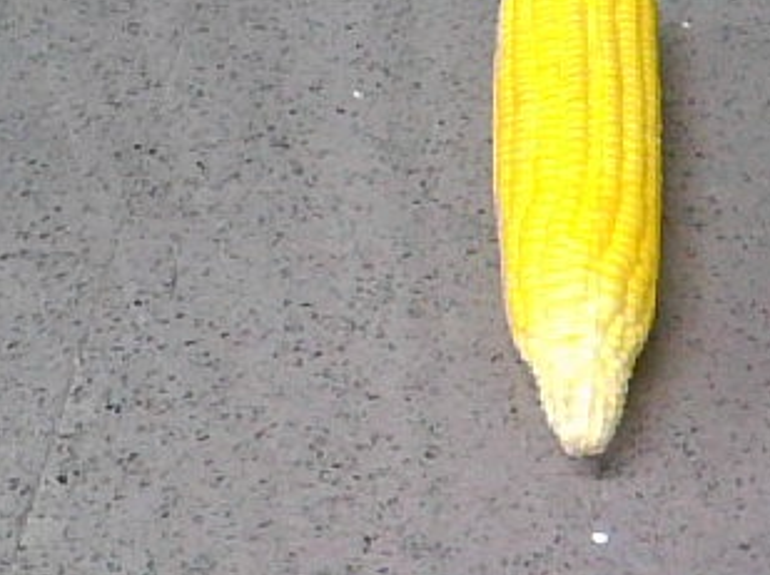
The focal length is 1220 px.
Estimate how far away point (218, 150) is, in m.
0.399
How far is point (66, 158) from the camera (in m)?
0.394
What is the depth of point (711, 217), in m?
0.387
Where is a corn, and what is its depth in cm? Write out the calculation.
Location: (579, 18)
Edge pixels: (497, 196), (659, 196)
Size in the image = 659 - 497 = 162 px
Actual size ≈ 4.6 cm
Depth = focal length * actual size / size in the image = 1220 * 4.6 / 162 = 34.6 cm
